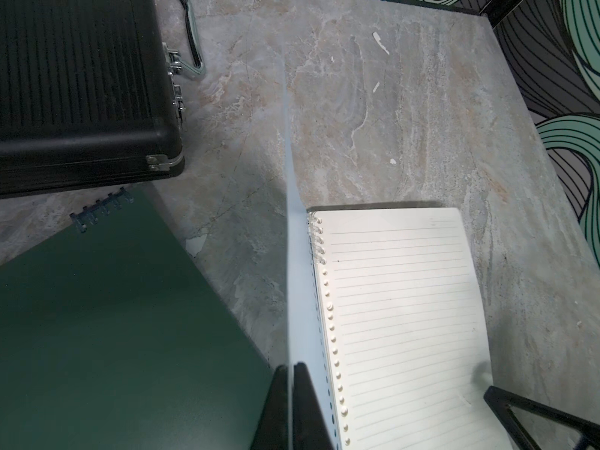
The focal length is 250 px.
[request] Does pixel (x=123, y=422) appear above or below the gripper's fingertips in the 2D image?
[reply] Below.
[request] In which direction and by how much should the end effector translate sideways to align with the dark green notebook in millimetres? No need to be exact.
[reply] 142 millimeters left.
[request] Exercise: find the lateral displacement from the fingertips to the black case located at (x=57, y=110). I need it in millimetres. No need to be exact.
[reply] 150 millimeters left.
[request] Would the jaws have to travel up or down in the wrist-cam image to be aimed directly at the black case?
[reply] Up.
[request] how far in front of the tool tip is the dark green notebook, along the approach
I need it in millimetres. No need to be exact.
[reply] 63 millimeters.
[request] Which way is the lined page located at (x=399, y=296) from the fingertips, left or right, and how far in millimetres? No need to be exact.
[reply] 112 millimeters right.
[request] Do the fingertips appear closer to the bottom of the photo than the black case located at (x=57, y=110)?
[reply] Yes.
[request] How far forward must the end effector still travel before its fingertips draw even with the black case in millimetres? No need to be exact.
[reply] 113 millimeters.
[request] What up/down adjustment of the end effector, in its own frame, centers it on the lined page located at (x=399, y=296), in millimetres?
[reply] 89 millimeters down.
